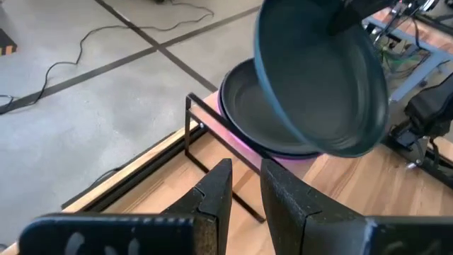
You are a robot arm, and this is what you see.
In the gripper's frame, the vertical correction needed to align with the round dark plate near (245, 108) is 3.3 cm down.
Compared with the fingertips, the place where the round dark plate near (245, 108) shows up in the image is higher.
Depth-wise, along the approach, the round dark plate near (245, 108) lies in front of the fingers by 24.0 cm.
